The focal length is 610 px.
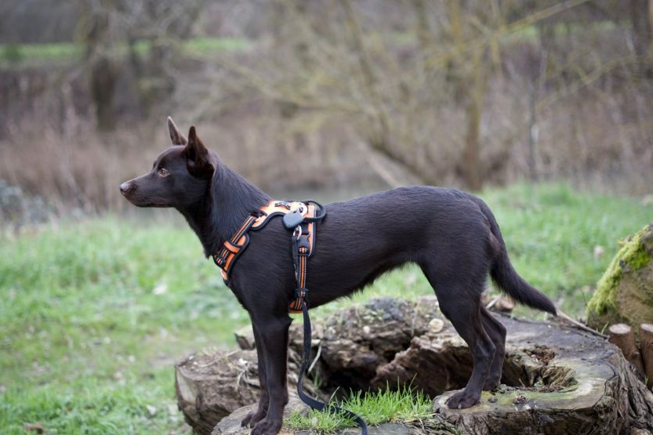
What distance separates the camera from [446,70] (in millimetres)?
13546

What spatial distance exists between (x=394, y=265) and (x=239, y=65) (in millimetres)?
12386

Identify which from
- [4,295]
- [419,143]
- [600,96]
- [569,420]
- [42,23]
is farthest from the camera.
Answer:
[42,23]

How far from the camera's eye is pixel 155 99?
1990 cm

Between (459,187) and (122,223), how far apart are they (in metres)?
7.14

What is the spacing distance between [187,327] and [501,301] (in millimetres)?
3768

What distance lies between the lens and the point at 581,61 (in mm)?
11630

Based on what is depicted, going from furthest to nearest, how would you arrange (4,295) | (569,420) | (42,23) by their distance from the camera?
(42,23) > (4,295) > (569,420)

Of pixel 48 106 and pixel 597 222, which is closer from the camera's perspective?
pixel 597 222

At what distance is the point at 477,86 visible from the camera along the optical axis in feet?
40.6

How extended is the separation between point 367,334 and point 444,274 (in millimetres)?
1298

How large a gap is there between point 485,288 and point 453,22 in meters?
10.1

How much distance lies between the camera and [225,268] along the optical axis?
10.8 feet

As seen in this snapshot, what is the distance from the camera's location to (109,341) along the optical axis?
6426 millimetres

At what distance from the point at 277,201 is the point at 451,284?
1.06 m

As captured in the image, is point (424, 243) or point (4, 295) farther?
point (4, 295)

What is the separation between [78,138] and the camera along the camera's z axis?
16.5m

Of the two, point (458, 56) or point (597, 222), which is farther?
point (458, 56)

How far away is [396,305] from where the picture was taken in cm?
451

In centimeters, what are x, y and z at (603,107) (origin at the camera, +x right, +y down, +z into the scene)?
(526, -208, 1185)

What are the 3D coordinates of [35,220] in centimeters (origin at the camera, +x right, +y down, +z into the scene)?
(-493, 5, 1009)

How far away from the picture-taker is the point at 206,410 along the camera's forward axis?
3.88 metres

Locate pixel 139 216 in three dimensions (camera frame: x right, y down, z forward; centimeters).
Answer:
(-433, -2, 1394)
